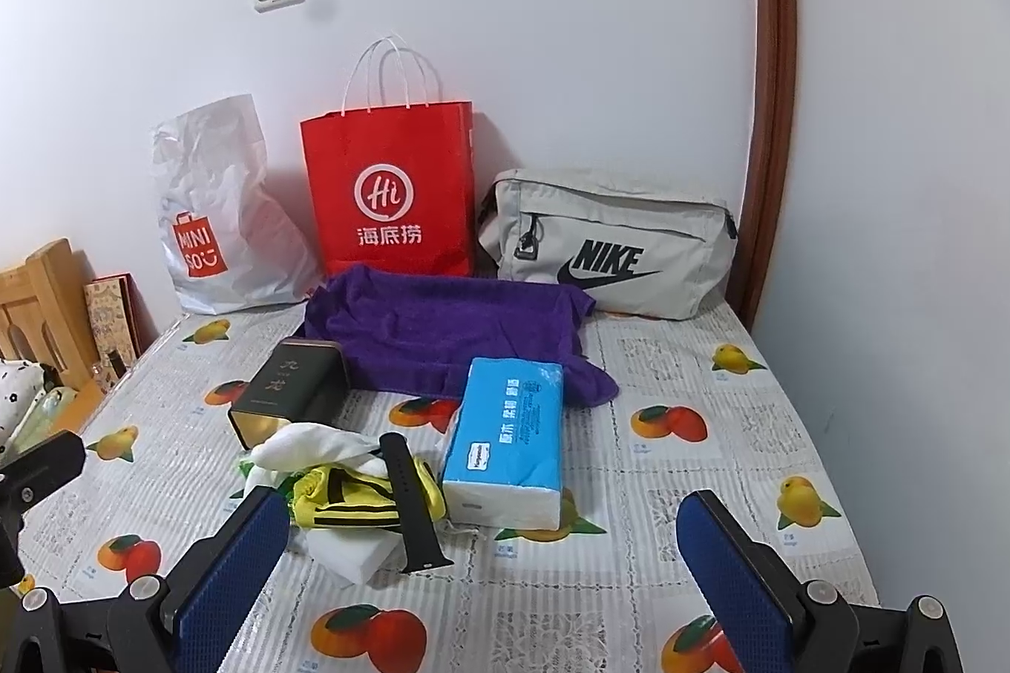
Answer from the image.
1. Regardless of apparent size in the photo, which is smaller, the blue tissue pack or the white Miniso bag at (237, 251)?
the blue tissue pack
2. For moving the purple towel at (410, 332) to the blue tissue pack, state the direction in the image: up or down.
down
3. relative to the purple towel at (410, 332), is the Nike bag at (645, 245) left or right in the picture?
right
